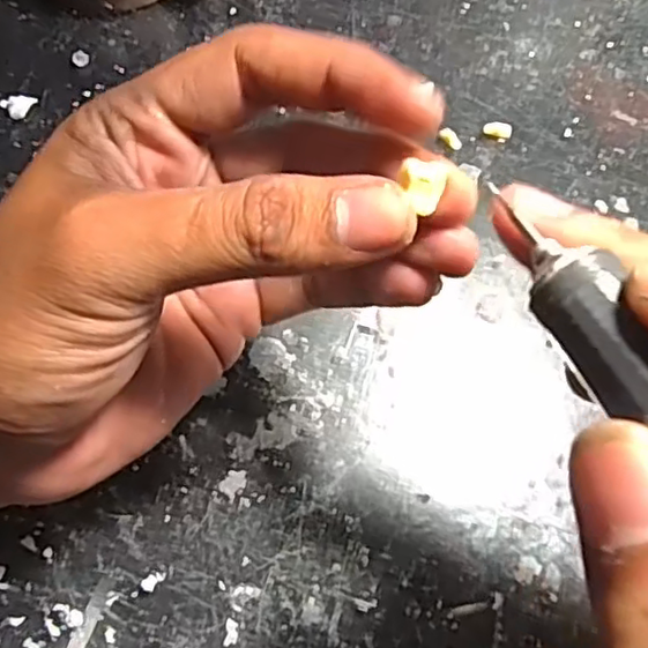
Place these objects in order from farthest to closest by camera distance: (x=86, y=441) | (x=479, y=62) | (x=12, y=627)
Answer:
1. (x=479, y=62)
2. (x=12, y=627)
3. (x=86, y=441)

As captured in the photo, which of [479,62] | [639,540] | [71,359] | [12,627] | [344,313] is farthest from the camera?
[479,62]

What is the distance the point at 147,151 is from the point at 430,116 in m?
0.070

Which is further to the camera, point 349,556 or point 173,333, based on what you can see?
point 349,556

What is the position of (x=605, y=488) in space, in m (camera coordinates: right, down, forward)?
(0.039, 0.022, 0.102)

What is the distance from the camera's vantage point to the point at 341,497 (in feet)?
0.770

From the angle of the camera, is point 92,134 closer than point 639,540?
No

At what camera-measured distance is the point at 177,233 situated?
141 millimetres

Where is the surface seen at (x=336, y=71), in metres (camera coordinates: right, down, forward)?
(0.003, -0.055, 0.153)

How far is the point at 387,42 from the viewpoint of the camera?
0.304 m

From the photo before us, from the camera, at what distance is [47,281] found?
142 mm

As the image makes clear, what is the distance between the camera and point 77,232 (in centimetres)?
14.2

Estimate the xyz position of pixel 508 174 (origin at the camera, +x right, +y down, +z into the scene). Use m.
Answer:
(0.073, -0.059, 0.282)

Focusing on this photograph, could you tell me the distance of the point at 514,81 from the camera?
30.0 cm

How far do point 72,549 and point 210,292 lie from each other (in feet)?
0.312

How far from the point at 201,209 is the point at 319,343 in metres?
0.118

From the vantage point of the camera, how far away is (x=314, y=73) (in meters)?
0.156

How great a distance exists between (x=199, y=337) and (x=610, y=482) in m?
0.119

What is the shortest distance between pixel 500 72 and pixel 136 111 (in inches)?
7.36

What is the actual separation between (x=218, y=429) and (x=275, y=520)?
1.35 inches

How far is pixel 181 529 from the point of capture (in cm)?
22.9

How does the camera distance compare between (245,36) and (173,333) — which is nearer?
(245,36)

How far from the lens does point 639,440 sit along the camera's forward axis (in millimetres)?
102
